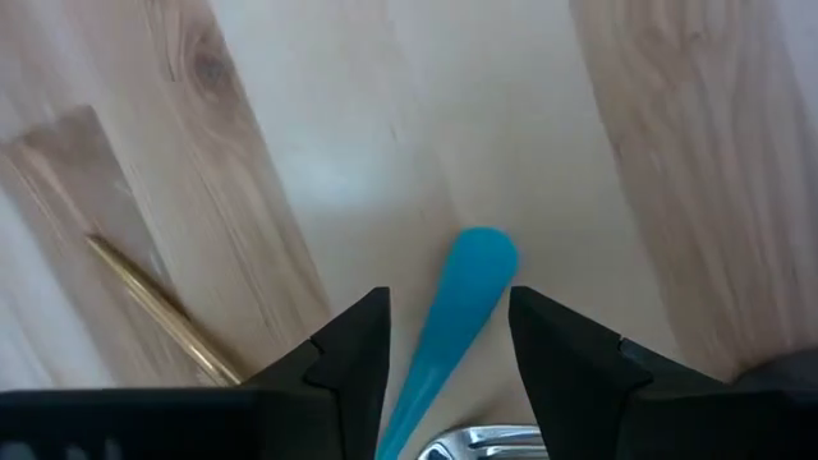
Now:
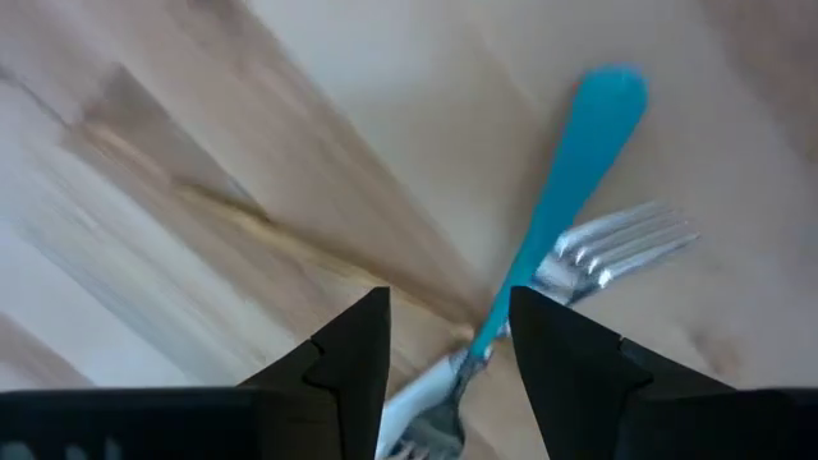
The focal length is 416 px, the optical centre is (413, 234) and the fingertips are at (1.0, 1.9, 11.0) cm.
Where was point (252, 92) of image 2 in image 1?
[217, 179]
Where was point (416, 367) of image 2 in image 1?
out of view
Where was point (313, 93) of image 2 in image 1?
[280, 201]
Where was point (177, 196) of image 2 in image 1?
[84, 243]
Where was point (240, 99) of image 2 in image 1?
[202, 180]
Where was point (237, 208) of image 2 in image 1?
[138, 275]
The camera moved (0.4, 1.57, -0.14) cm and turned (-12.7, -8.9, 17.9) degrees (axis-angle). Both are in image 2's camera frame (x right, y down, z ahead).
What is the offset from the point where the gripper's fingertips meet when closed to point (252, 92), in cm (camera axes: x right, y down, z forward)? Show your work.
Match in image 1: (217, 179)
Lens distortion: small
With the camera's turn undone = (217, 179) rotated by (12.7, 8.9, -17.9) degrees = (264, 142)
Disparity in y = 142 - 92 = 50 px
Pixels from centre = 142 - 234 = -92 px
Depth = (focal length * move down - pixels from centre * move ahead) / disparity = (416 * 1.57 - (-92) * (-0.14)) / 50 = (653.12 - 12.88) / 50 = 640.24 / 50 = 12.8 cm
Right of the camera = (x - centre x) * depth / focal length = (252 - 413) * 12.8 / 416 = -5.0 cm
Down from the camera = (y - centre y) * depth / focal length = (92 - 234) * 12.8 / 416 = -4.4 cm
Offset = (right, down, depth) - fingertips = (-5.0, -4.4, 12.8) - (1.0, 1.9, 11.0) = (-6.0, -6.3, 1.8) cm
Would closing now pinch that exact spot? no
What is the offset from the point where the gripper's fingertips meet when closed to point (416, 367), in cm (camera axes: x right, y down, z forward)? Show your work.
Match in image 1: out of view, so can't triangulate
Depth ~ 15.9 cm
Right of the camera = (x - centre x) * depth / focal length = (416 - 413) * 15.9 / 416 = 0.1 cm
Down from the camera = (y - centre y) * depth / focal length = (367 - 234) * 15.9 / 416 = 5.1 cm
Offset = (right, down, depth) - fingertips = (0.1, 5.1, 15.9) - (1.0, 1.9, 11.0) = (-0.9, 3.2, 4.9) cm
Would closing now pinch that exact spot? no
